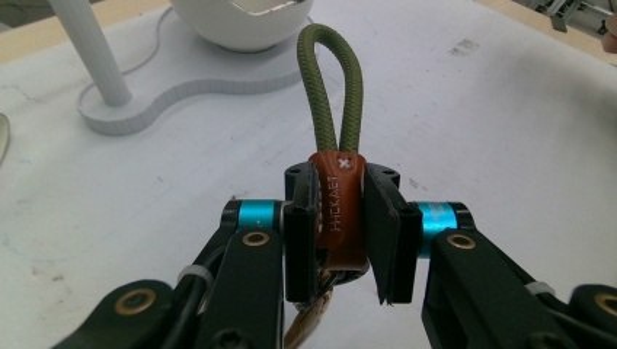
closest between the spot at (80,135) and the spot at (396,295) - the spot at (396,295)
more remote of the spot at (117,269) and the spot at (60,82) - the spot at (60,82)
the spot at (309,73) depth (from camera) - 129 millimeters
